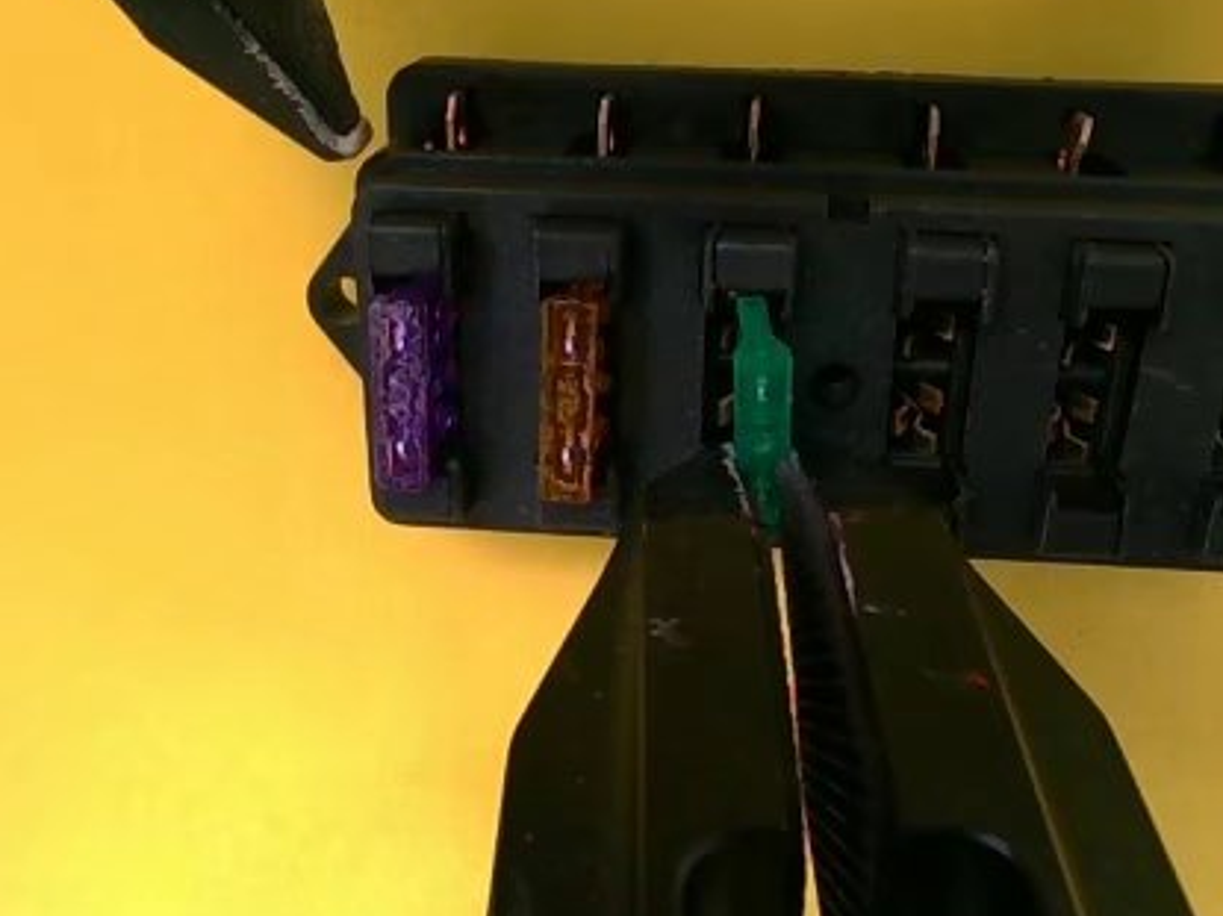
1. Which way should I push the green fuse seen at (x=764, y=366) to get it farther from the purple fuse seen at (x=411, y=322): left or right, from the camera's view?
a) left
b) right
b
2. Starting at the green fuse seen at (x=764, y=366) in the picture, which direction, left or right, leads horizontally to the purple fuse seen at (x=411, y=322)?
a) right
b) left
b
